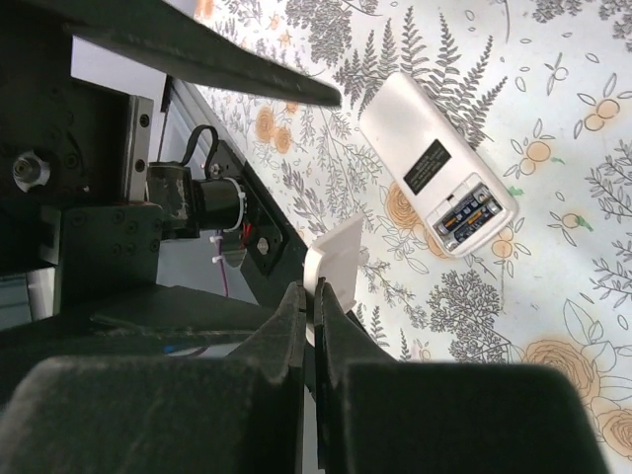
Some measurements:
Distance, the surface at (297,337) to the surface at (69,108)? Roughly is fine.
12 centimeters
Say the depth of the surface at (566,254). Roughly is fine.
21 centimeters
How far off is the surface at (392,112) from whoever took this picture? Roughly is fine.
27 centimeters
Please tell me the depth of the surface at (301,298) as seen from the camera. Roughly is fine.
12 centimeters
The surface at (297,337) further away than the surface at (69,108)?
No
